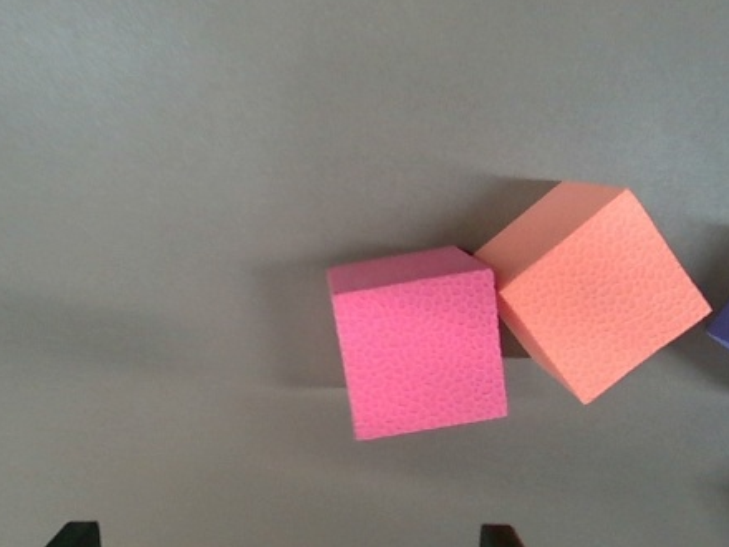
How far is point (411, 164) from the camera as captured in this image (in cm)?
29.3

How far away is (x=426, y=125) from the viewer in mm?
290

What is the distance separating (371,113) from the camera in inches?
11.32

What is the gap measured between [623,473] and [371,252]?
17.5 centimetres

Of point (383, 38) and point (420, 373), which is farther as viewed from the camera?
point (383, 38)

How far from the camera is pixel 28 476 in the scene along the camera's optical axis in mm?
305

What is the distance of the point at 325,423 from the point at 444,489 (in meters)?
0.072

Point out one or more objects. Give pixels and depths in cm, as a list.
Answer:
- red cube [418,342]: 24.4 cm

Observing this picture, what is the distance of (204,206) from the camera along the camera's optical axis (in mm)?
288

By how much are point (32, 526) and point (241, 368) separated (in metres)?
0.138

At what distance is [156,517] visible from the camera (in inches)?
12.37

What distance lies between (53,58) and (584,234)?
0.749 ft

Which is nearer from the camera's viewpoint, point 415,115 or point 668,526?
point 415,115

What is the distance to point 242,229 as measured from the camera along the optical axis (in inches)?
11.49

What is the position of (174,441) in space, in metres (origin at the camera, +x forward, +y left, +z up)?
(0.308, 0.094, -0.083)

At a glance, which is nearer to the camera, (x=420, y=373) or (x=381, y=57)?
(x=420, y=373)

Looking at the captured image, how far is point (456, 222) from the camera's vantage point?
0.300 meters

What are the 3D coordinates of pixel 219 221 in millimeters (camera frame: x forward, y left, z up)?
(290, 66, 23)
